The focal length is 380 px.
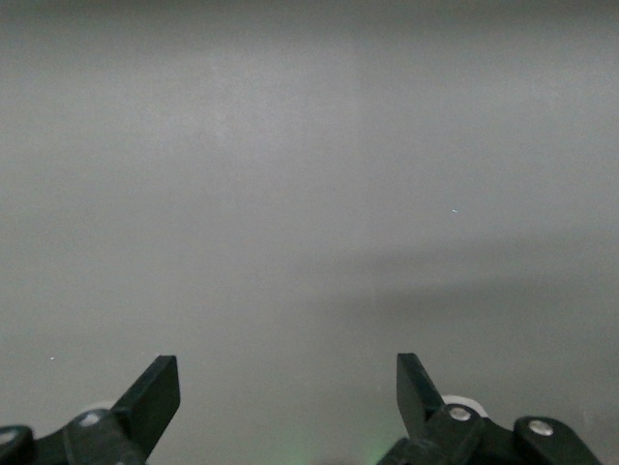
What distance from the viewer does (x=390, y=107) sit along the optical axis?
0.560m

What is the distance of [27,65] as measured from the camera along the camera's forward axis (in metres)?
0.558

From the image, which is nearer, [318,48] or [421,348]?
[318,48]

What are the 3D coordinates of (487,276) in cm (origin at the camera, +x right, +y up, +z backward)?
(28.5, -6.5, -60.6)

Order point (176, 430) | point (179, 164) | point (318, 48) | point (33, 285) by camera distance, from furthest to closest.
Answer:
point (176, 430), point (33, 285), point (179, 164), point (318, 48)

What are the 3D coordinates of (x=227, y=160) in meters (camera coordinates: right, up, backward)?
(-0.131, 0.118, -0.579)

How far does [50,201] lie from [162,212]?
0.182 metres

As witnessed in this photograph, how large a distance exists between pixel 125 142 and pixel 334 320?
0.435m

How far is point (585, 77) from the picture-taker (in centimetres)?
54.7

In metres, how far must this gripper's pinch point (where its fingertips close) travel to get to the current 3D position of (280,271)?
0.449

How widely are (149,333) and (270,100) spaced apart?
43.4 cm

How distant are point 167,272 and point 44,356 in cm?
27.4

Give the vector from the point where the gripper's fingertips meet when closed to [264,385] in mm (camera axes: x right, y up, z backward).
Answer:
(-73, -195, -485)

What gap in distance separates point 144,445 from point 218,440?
2.080 ft

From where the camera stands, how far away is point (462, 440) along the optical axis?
3.72 inches

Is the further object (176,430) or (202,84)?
(176,430)

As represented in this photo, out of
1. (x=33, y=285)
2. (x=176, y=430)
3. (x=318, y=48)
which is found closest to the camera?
(x=318, y=48)

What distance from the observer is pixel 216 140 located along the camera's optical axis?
1.883ft

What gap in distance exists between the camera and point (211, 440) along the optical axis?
67.2 centimetres

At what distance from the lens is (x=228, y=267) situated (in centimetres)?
61.1

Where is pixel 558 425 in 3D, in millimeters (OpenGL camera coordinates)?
(64, -49, -96)

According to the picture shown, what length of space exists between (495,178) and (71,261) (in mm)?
695

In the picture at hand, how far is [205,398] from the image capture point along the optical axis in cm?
65.7

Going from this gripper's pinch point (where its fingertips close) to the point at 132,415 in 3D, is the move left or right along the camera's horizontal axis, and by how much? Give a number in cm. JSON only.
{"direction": "left", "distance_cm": 4.5}

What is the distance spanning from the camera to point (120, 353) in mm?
644

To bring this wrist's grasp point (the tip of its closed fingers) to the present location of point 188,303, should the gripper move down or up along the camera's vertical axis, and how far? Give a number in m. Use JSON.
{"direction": "down", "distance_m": 0.049}
